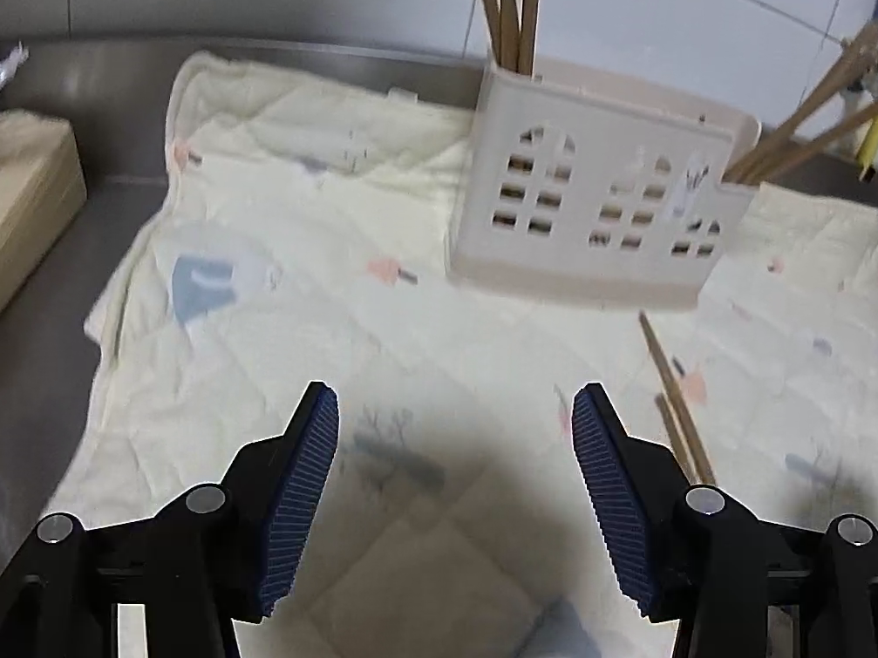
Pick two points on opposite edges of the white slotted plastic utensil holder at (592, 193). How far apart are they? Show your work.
Physical size: about 15.2 cm
Edges: (584, 301), (631, 78)
Size in the image = sqrt((631 - 584)^2 + (301 - 78)^2) = 228 px
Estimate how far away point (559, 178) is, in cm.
30.0
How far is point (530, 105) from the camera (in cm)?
27.3
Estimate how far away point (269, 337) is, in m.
0.276
